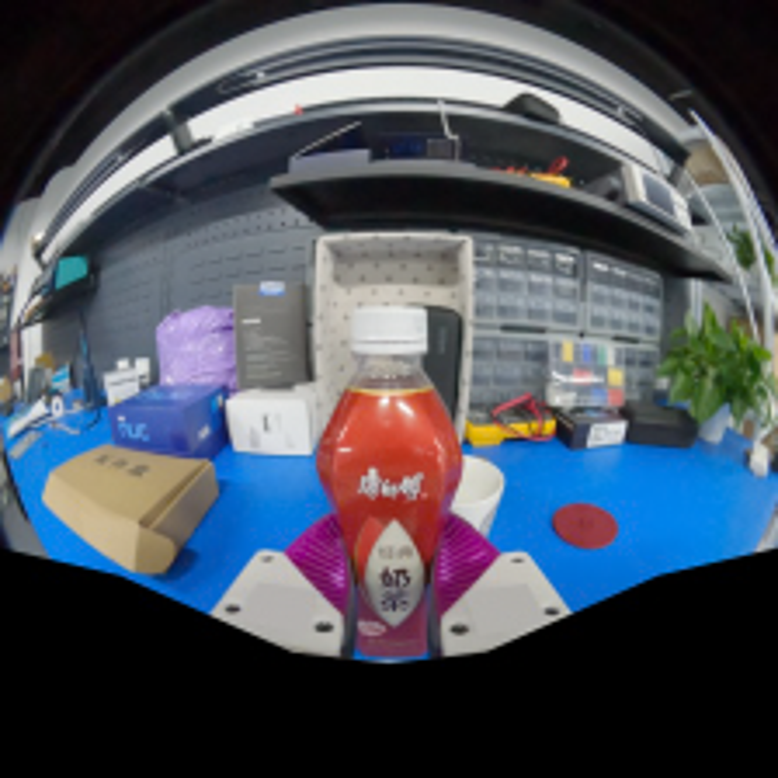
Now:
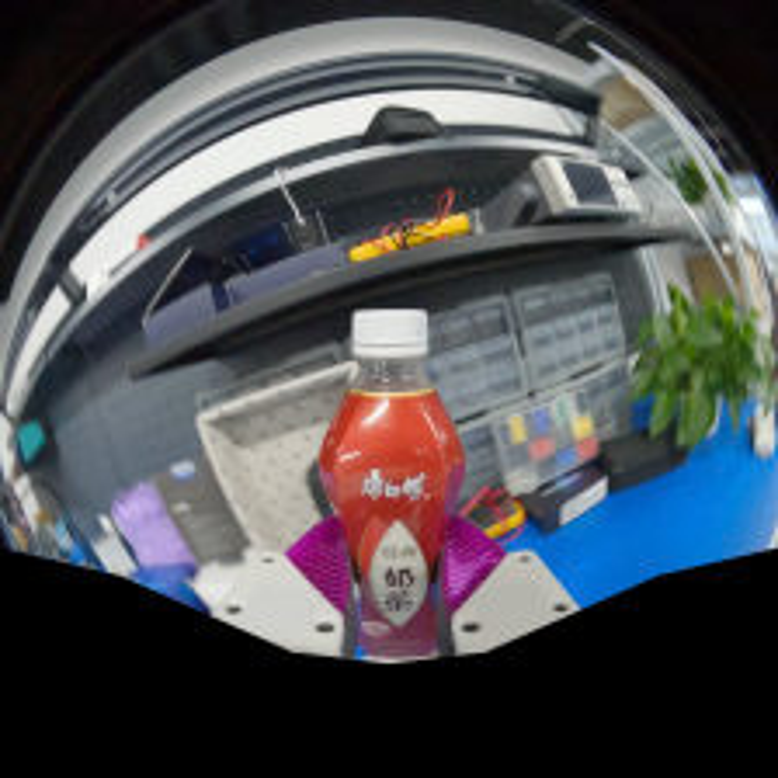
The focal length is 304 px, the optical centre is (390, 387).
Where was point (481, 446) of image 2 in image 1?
[534, 358]
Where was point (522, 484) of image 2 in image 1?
[562, 398]
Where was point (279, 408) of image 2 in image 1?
[387, 261]
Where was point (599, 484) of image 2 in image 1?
[620, 424]
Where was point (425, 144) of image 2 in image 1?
[548, 128]
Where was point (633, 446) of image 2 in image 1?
[652, 407]
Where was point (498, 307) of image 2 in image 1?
[573, 255]
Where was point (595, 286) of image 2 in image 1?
[647, 278]
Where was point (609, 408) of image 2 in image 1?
[636, 382]
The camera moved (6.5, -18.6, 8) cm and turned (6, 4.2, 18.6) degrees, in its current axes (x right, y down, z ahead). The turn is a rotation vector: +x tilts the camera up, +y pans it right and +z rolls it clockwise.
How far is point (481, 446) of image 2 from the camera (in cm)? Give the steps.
In image 1: (534, 358)
Lens distortion: too large to triangulate
Estimated depth ≈ 51.8 cm
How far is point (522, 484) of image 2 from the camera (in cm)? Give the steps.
In image 1: (562, 398)
Lens distortion: too large to triangulate
Estimated depth ≈ 46.4 cm
